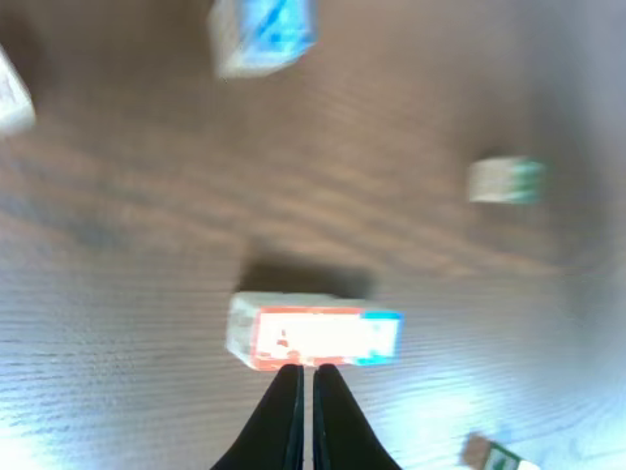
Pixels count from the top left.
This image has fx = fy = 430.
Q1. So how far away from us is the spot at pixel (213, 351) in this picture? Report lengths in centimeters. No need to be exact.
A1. 22 centimeters.

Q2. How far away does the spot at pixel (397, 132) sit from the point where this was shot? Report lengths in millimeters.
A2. 275 millimeters.

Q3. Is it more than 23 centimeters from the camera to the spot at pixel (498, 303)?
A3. Yes.

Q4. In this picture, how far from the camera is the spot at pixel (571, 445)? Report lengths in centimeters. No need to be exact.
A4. 50 centimeters.

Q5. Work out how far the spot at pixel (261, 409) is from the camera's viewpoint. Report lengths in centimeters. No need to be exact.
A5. 7 centimeters.

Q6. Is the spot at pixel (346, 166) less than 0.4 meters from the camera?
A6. Yes.

